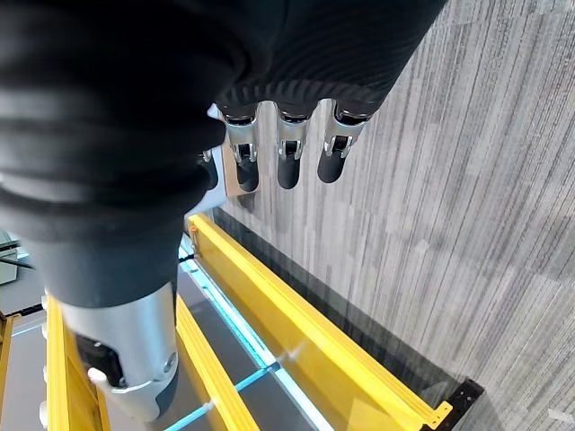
**Question:** Between the spot at pixel (516, 355) and the spot at pixel (236, 94), what's closest to the camera?
[A] the spot at pixel (516, 355)
[B] the spot at pixel (236, 94)
**Answer:** [B] the spot at pixel (236, 94)

**Question:** Between the spot at pixel (470, 180) and the spot at pixel (365, 402), what's closest to the camera?
[A] the spot at pixel (365, 402)
[B] the spot at pixel (470, 180)
**Answer:** [B] the spot at pixel (470, 180)

**Question:** Between the spot at pixel (322, 74) and the spot at pixel (395, 167), what's closest to the camera?
[A] the spot at pixel (395, 167)
[B] the spot at pixel (322, 74)
**Answer:** [B] the spot at pixel (322, 74)

**Question:** For this image, determine the depth of the spot at pixel (145, 289).
[A] 6.6 inches
[B] 4.1 inches
[C] 2.6 inches
**Answer:** [C] 2.6 inches

